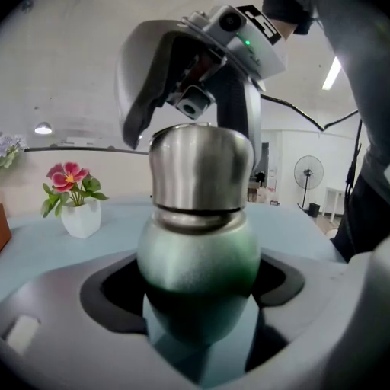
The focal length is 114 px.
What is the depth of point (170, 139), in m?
0.061
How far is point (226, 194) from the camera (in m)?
0.067
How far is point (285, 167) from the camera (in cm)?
230.4
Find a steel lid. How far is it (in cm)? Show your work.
Location: (199, 171)
Edges: (201, 125), (201, 212)
Apparent size = 212 - 125 = 87 px
True size ~ 4.9 cm
Depth = focal length * true size / apparent size = 114 * 4.9 / 87 = 6.4 cm
